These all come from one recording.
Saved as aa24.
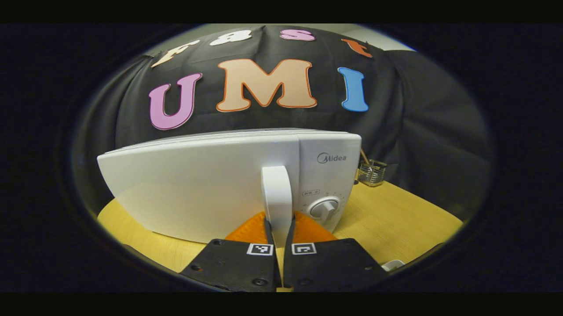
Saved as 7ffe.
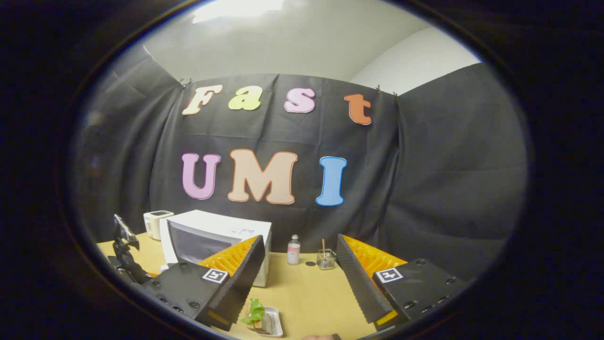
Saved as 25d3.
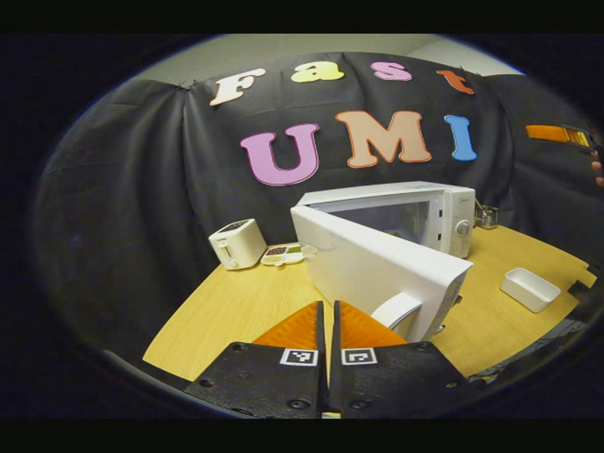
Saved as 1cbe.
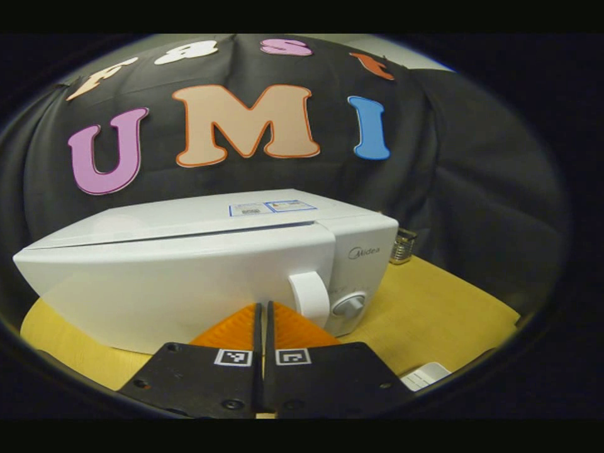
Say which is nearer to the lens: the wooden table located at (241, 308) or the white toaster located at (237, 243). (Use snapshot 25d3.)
The wooden table

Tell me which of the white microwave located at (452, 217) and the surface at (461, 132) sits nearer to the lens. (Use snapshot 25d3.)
The white microwave located at (452, 217)

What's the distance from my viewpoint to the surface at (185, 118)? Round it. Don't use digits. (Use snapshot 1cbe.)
Thirty-five centimetres

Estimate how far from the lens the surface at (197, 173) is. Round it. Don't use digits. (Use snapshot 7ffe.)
Seventy-two centimetres

